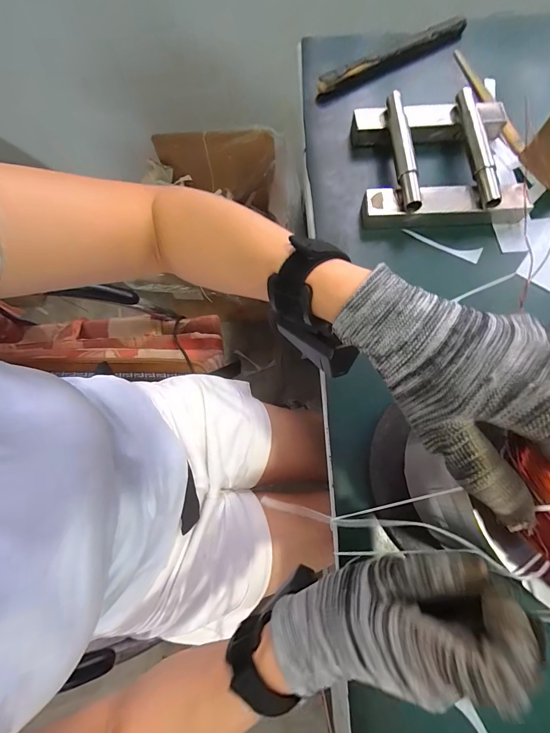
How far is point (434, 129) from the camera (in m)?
0.395
